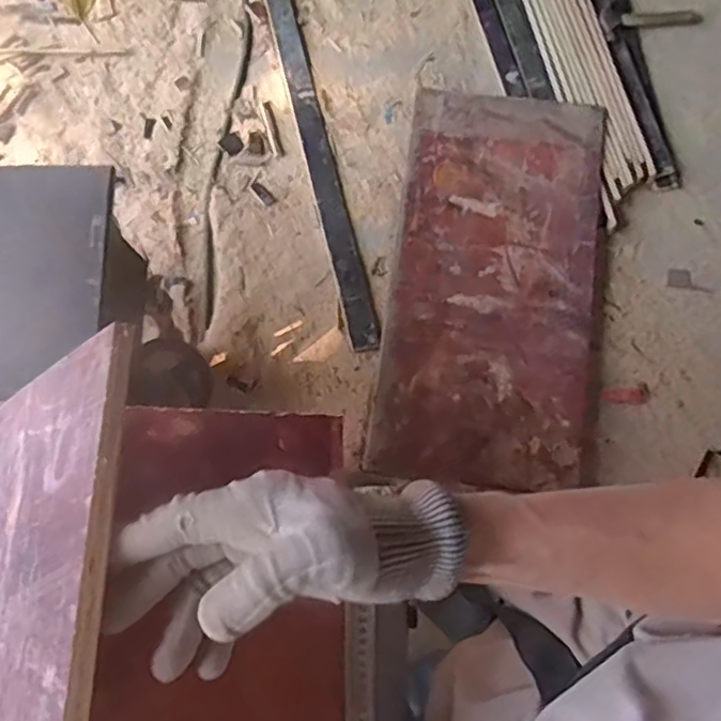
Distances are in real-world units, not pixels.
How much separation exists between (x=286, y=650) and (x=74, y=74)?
155.9 centimetres

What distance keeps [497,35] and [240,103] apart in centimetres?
71.3

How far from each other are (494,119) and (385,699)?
1446 millimetres

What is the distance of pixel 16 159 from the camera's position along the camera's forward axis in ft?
5.18

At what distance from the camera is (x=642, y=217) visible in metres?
1.74

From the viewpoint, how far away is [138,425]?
705 millimetres

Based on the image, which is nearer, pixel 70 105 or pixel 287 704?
pixel 287 704

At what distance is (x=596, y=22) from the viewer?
1.83 meters

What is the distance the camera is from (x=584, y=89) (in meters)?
1.78

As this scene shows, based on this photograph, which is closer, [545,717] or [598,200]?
[545,717]

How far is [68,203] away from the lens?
2.613ft

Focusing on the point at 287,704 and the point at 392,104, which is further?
the point at 392,104

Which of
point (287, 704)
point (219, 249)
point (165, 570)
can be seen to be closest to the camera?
point (165, 570)

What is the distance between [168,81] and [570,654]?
65.35 inches

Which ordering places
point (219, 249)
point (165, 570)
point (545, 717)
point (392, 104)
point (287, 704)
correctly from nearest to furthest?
point (165, 570) → point (545, 717) → point (287, 704) → point (219, 249) → point (392, 104)

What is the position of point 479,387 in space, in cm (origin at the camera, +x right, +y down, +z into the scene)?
(26.3, 6.4, 155.0)

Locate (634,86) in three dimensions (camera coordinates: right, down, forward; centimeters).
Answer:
(69.3, -70.2, 182.0)

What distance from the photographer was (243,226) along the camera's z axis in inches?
62.99

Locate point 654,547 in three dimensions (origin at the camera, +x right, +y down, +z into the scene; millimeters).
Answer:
(148, 96, 357)

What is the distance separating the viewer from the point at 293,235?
1.61m

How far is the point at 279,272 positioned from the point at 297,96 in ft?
1.56

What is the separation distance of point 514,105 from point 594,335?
1.991ft

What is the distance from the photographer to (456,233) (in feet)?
5.31
